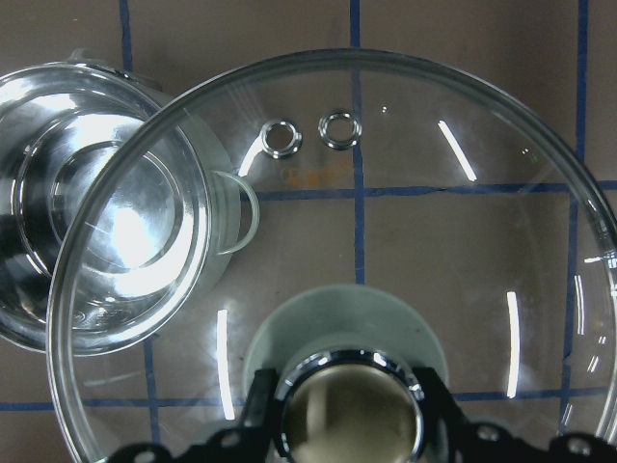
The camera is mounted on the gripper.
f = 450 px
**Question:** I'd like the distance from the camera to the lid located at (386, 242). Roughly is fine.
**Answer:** Looks like 49 cm.

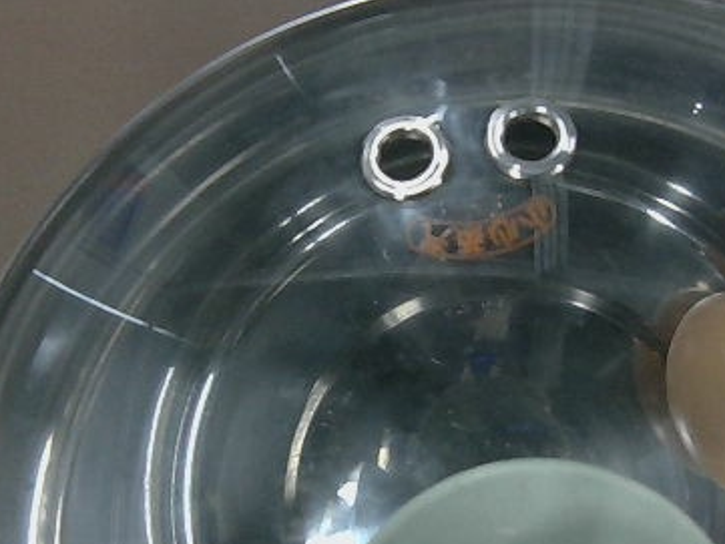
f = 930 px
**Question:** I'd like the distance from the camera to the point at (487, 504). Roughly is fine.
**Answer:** Looks like 16 cm.

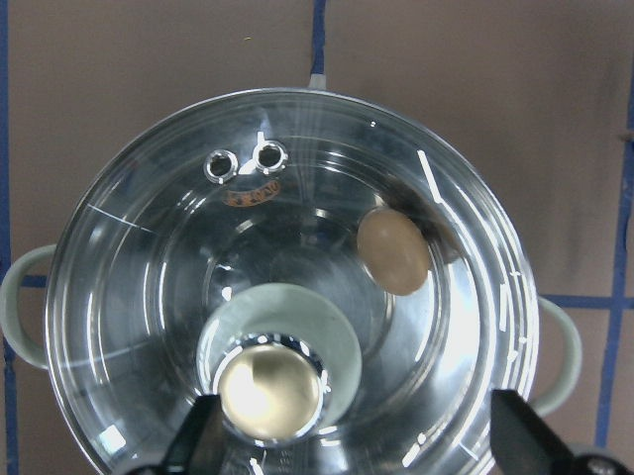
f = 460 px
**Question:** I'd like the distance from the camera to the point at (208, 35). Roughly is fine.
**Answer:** Looks like 35 cm.

